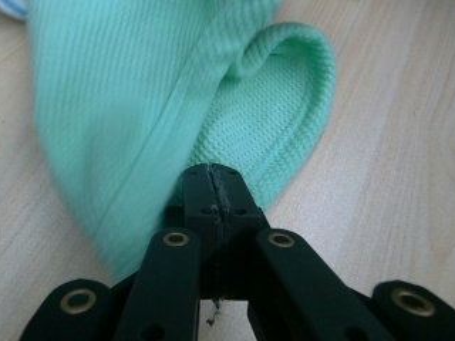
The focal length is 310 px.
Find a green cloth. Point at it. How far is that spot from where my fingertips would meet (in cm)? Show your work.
Where the fingertips would meet: pixel (208, 191), depth ≈ 11.4 cm
Green cloth: pixel (174, 88), depth ≈ 10.0 cm
Forward = object depth − fingertip depth = 10.0 − 11.4 = -1.4 cm
Right of the fingertips ≈ -1.2 cm
Down from the fingertips ≈ -3.4 cm
Total distance = √(forward² + right² + down²) = √((-1.4)² + (-1.2)² + (-3.4)²) = 3.9 cm
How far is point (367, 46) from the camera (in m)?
0.16
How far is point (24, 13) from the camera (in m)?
0.13
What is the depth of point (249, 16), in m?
0.11
